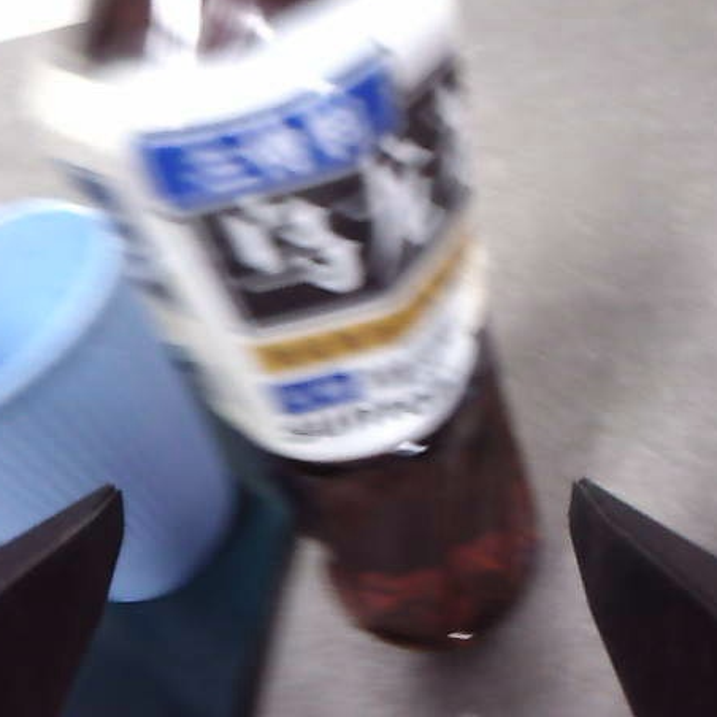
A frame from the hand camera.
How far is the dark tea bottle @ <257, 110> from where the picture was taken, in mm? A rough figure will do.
87 mm
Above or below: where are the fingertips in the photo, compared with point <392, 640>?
above
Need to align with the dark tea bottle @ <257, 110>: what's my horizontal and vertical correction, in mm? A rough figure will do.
left: 12 mm; up: 66 mm
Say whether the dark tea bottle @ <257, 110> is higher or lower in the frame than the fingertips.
higher
